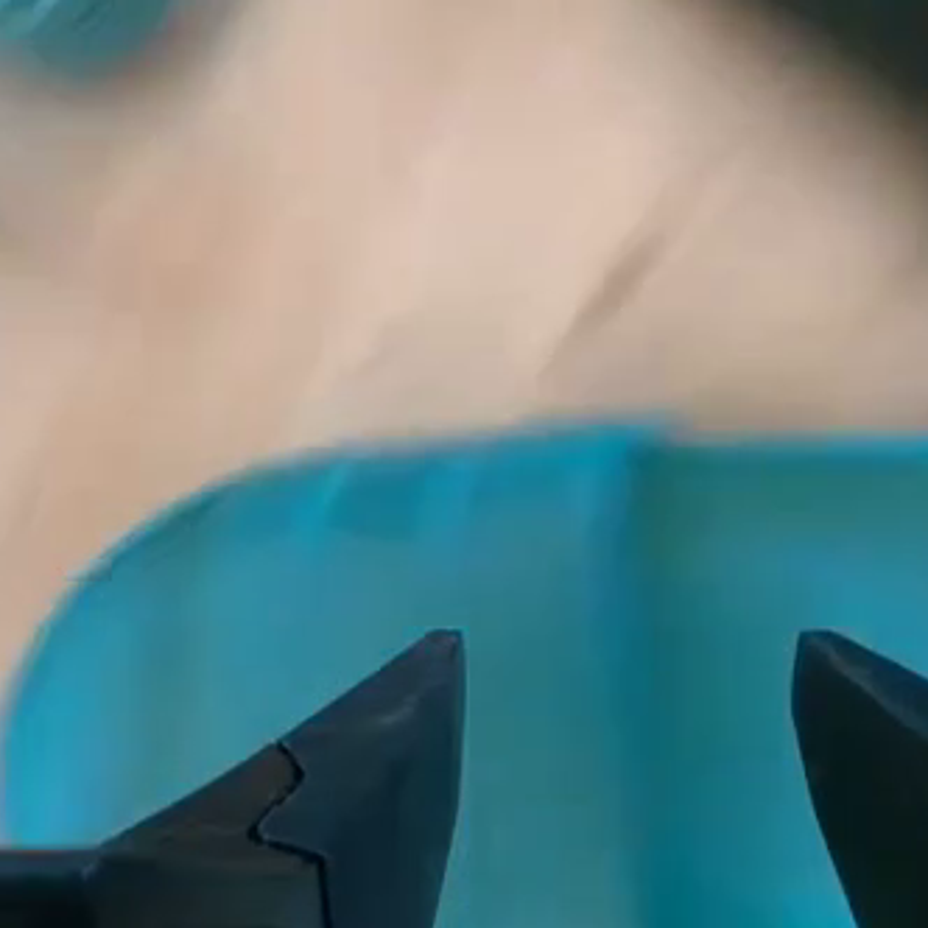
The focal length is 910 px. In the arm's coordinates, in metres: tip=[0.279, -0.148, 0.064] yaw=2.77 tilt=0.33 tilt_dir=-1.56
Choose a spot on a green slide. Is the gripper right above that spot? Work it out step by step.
Green slide: at (742, 560)
Going straight down, the gripper lands at: (619, 598)
Error right in the image ≈ 0.022 m
Error up in the image ≈ 0.007 m
Image right, in the arm's axes = (cos(yaw), sin(yaw)) = (cos(2.77), sin(2.77)) = (-0.932, 0.363)
Image up, in the arm's axes = (-sin(yaw), cos(yaw)) = (-0.363, -0.932)
Move = error right * image right + error up * image up = 0.022 * (-0.932, 0.363) + 0.007 * (-0.363, -0.932) = (-0.023, 0.001) m
New position = tip + move = (0.279, -0.148) + (-0.023, 0.001) = (0.256, -0.147) m
Distance to move = sqrt((-0.023)^2 + 0.001^2) = 0.023 m
Lined up (within 0.02 m)? 0.023 >= 0.02, so no
